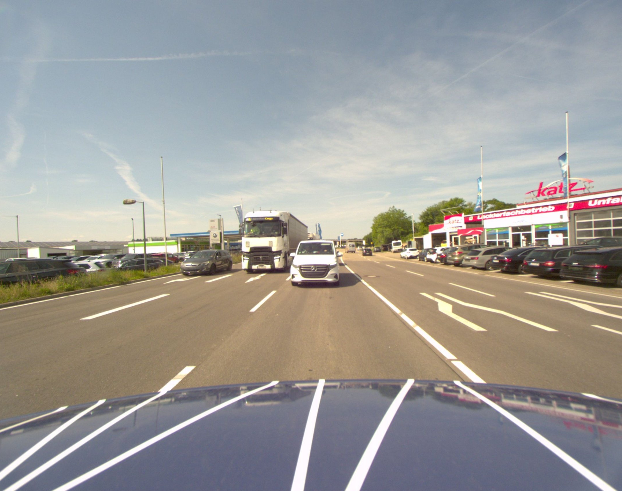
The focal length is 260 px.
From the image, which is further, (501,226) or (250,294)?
(501,226)

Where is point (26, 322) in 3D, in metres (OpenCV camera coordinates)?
(-6.85, 1.86, 6.67)

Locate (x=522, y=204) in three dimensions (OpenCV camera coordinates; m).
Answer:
(24.90, -4.76, 29.83)

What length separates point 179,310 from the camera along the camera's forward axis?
24.5ft

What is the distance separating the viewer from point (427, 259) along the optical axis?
83.7ft

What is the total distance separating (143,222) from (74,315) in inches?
335

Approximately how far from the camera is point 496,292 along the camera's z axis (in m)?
8.85

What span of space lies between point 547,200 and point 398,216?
44.0 m

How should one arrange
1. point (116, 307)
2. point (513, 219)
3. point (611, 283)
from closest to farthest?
point (116, 307), point (611, 283), point (513, 219)

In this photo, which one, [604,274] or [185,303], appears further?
[604,274]

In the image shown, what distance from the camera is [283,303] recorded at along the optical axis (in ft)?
25.8

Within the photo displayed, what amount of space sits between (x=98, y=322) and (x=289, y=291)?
548 centimetres

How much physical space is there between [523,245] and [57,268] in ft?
119

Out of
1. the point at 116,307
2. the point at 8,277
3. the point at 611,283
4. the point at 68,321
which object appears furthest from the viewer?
the point at 8,277

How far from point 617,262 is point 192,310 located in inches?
569

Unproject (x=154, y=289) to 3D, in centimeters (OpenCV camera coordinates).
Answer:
(-653, 185, 1138)

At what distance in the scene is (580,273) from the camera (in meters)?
9.64

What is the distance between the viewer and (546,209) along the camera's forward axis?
22591 mm

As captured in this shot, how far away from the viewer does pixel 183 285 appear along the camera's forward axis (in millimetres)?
12332

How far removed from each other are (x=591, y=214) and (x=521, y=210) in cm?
495

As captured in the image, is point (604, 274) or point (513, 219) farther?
point (513, 219)

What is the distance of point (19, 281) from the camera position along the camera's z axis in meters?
8.68

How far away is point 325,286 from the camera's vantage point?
1060 centimetres
